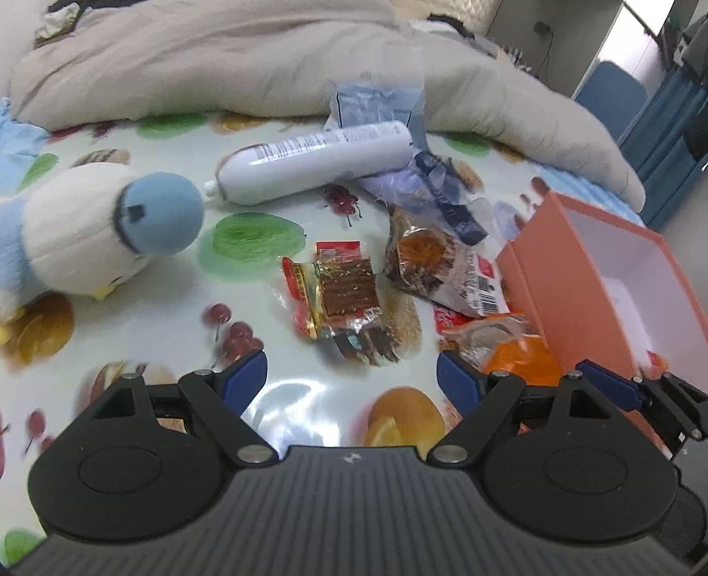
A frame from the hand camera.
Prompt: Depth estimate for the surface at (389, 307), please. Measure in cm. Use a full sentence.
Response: The z-distance from the camera to the surface at (389, 307) is 30.4 centimeters.

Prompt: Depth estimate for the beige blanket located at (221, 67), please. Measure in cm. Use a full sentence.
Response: The z-distance from the camera to the beige blanket located at (221, 67) is 36.0 centimeters.

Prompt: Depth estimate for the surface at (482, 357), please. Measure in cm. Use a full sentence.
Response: The z-distance from the camera to the surface at (482, 357) is 26.1 centimeters.

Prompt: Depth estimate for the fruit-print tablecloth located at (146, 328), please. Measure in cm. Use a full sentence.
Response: The z-distance from the camera to the fruit-print tablecloth located at (146, 328) is 23.4 centimeters.

